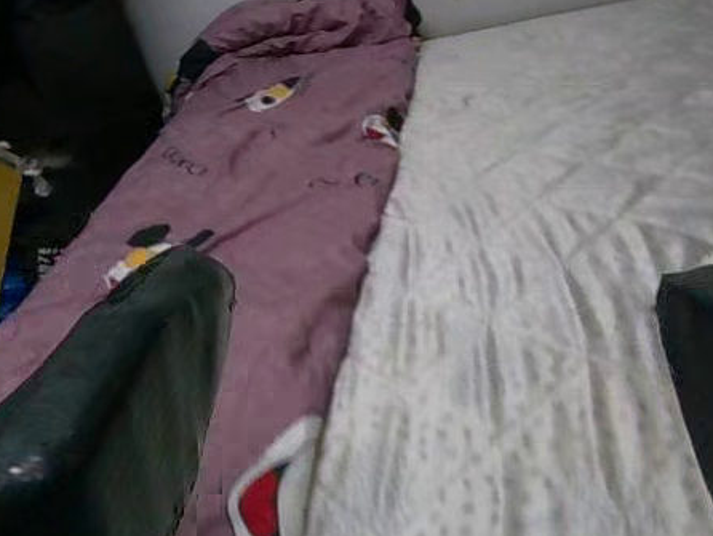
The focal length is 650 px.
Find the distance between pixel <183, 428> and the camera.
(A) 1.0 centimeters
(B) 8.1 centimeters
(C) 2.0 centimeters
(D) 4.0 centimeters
(B)
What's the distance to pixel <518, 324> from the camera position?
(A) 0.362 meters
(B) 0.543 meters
(B)
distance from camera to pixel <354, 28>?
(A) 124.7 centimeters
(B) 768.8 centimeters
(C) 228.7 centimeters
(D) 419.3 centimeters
(A)
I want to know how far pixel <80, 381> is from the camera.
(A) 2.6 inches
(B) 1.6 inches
(A)
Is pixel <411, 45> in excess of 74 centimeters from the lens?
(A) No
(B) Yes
(B)
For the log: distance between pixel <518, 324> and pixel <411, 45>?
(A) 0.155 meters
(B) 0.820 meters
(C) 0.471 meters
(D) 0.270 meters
(B)
